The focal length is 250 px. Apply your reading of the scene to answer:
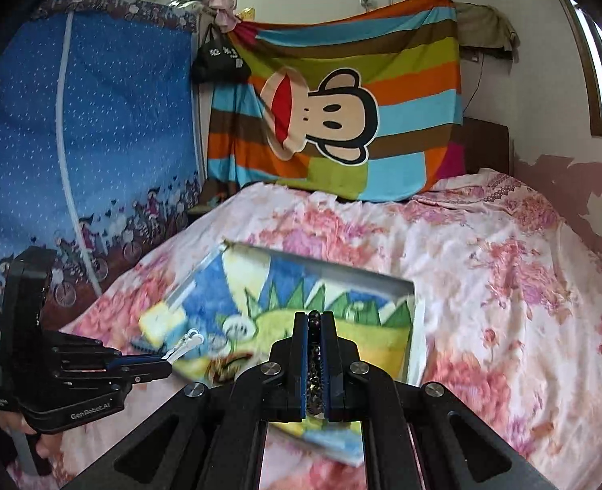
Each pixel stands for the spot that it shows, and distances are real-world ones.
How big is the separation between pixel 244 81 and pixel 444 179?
1283 mm

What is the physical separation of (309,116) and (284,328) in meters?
1.306

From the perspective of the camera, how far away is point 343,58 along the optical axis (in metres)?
1.187

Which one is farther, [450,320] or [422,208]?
[422,208]

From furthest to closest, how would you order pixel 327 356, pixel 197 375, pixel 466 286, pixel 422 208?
pixel 422 208 → pixel 466 286 → pixel 197 375 → pixel 327 356

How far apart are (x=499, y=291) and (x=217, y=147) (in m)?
1.482

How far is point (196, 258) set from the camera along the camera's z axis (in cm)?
47.3

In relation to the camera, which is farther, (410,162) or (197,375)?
(410,162)

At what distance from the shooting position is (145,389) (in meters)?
0.246

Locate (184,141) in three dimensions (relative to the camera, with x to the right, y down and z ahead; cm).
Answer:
(-60.4, -54.0, 110.0)

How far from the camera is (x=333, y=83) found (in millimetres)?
1285

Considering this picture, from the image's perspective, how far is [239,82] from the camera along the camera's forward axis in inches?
49.12

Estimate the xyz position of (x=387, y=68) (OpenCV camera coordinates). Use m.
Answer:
(0.518, -1.099, 1.169)

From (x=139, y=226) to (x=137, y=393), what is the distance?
0.879 meters

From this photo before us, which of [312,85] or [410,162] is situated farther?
[312,85]

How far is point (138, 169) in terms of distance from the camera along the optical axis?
861 mm

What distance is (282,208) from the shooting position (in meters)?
0.683

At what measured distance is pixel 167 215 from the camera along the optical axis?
1.082 meters

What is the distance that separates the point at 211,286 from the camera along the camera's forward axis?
0.405 meters

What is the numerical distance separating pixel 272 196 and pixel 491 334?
0.691 meters

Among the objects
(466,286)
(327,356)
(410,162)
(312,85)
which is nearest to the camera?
(327,356)

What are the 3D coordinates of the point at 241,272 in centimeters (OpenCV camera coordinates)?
(-10.6, 4.9, 43.3)

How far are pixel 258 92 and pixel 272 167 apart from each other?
529 millimetres
